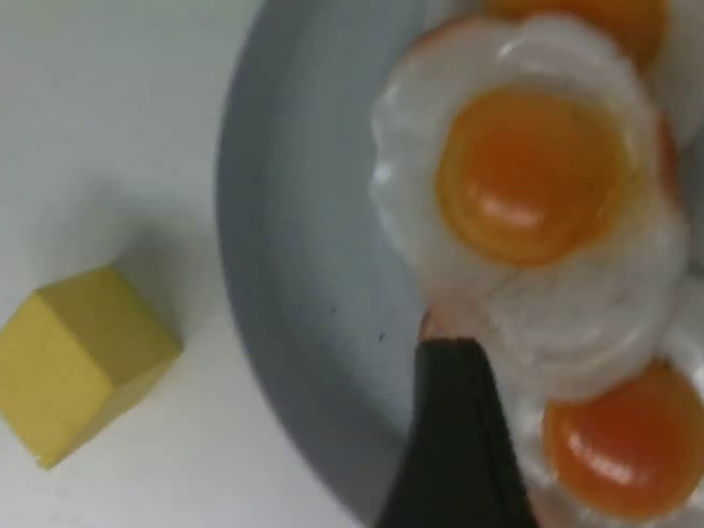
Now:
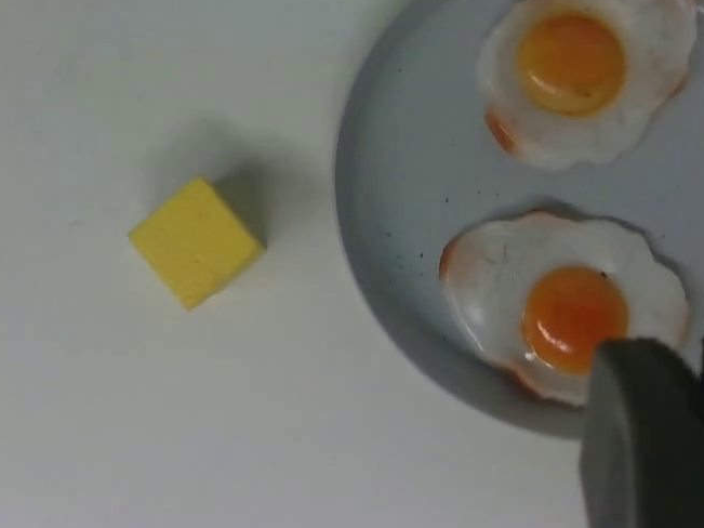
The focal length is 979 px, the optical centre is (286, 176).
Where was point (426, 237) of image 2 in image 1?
[395, 306]
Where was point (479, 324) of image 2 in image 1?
hidden
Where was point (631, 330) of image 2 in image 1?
out of view
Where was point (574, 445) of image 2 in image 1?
out of view
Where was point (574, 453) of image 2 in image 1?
out of view
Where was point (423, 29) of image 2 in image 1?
out of view
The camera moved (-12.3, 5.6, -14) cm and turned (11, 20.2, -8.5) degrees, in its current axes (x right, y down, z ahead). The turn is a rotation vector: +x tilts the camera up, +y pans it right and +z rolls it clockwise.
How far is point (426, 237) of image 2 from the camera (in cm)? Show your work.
In image 1: (395, 306)
Lens distortion: small
Corrected for the turn = (395, 306) rotated by (-11, -20.2, 8.5) degrees = (4, 502)
Disparity in x = 4 − 426 = -422 px
Pixels from centre = 4 − 286 = -282 px
Depth = (focal length × move right − pixels from centre × move ahead) / disparity = (979 × (-12.3) − (-282) × (-14)) / (-422) = (-12041.7 − 3948) / (-422) = -15989.7 / (-422) = 37.9 cm
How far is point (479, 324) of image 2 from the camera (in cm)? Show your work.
In image 1: hidden, so can't triangulate
Depth by eye ≈ 36.9 cm
